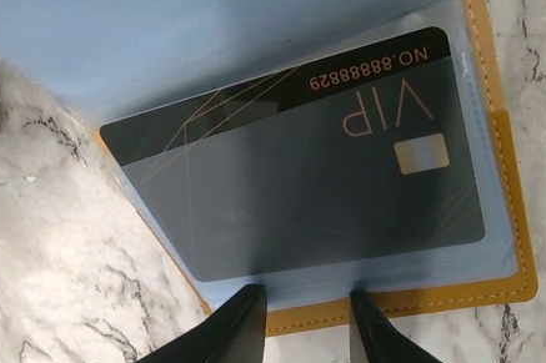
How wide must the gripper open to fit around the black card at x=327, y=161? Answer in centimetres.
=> 5.3cm.
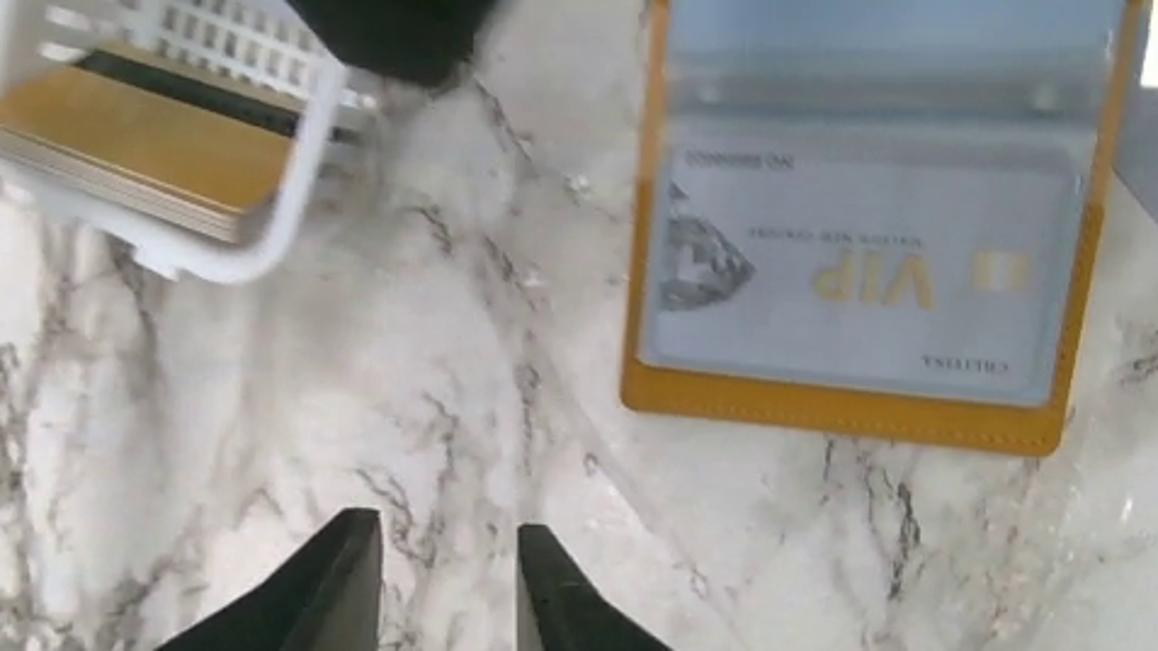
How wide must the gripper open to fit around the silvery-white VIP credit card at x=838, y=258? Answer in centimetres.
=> 5.9cm.
